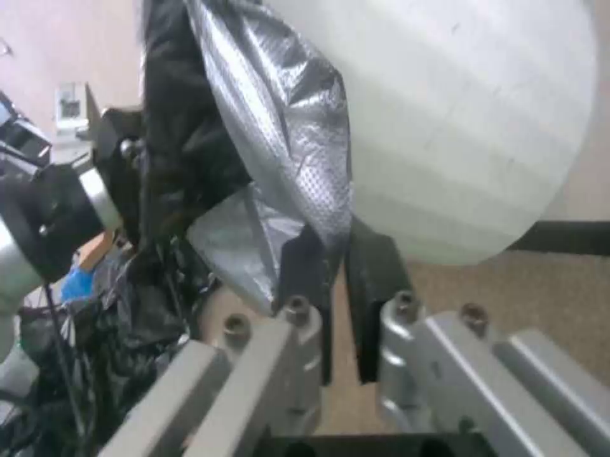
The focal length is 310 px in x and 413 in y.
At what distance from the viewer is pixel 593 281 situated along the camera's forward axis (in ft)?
1.640

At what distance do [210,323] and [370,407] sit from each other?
1.981 feet

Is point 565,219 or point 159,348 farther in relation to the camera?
point 159,348

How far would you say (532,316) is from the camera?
0.514 metres

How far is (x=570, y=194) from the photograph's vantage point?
1.512 ft

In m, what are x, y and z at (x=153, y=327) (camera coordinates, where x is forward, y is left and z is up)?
(0.982, 0.491, -0.238)

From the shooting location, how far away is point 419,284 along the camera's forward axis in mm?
649

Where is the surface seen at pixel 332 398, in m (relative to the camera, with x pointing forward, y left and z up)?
(0.616, -0.051, -0.257)

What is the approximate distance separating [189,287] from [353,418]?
70.3cm

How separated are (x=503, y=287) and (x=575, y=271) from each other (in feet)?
0.352

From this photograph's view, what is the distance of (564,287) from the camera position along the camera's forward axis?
0.513 metres

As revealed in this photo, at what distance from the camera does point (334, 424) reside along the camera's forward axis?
23.44 inches

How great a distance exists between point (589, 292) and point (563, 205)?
12.0 centimetres

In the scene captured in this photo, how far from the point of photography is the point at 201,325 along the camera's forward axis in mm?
1017

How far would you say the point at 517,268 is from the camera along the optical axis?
565 mm
